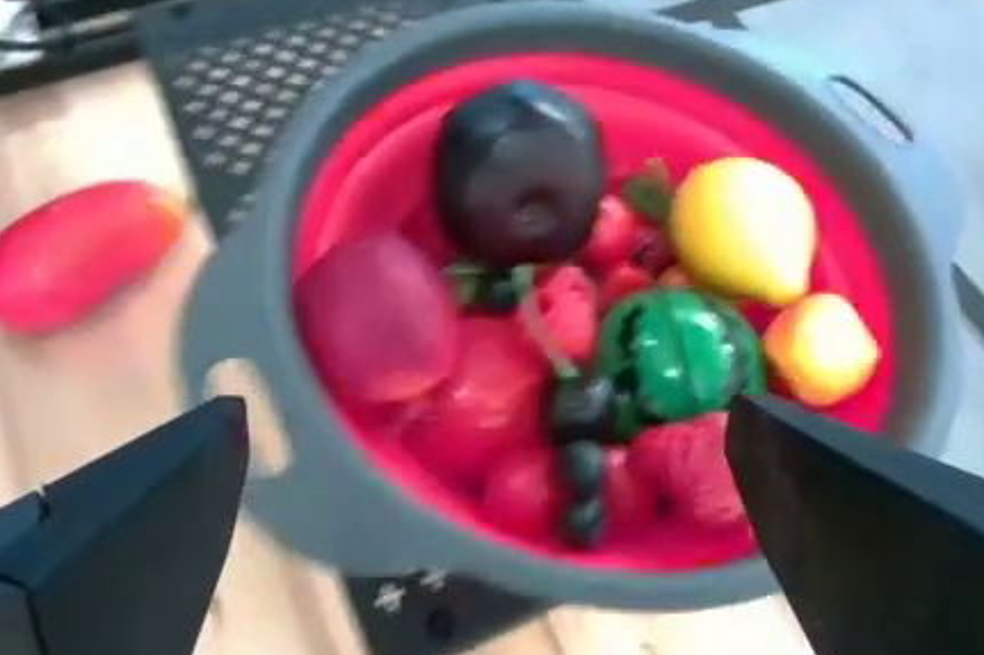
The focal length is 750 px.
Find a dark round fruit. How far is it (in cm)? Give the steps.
Position in the image: (521, 165)
Edges: (520, 83), (520, 263)
Apparent size = 263 − 83 = 180 px
Physical size ≈ 5.4 cm
Depth = focal length × physical size / apparent size = 750 × 5.4 / 180 = 22.5 cm
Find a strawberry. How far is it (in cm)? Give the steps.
Position in the image: (674, 457)
Edges: (673, 423), (693, 521)
Apparent size = √((693 − 673)² + (521 − 423)²) = 100 px
Physical size ≈ 2.6 cm
Depth = focal length × physical size / apparent size = 750 × 2.6 / 100 = 19.5 cm
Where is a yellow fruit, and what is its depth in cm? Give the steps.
Position in the image: (745, 233)
Edges: (672, 213), (815, 242)
Apparent size = √((815 − 672)² + (242 − 213)²) = 146 px
Physical size ≈ 4.5 cm
Depth = focal length × physical size / apparent size = 750 × 4.5 / 146 = 23.1 cm
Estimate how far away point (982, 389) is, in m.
1.393
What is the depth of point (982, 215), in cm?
159.4
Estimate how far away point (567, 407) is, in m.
0.208
